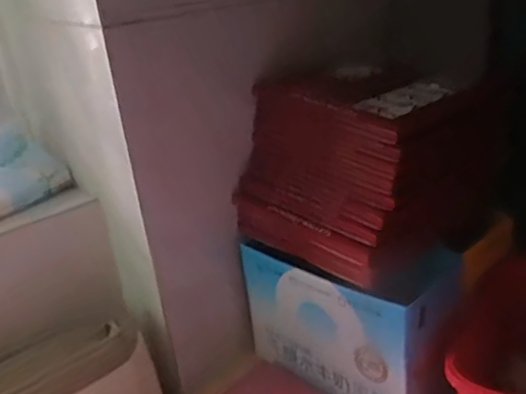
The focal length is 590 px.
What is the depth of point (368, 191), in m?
0.571
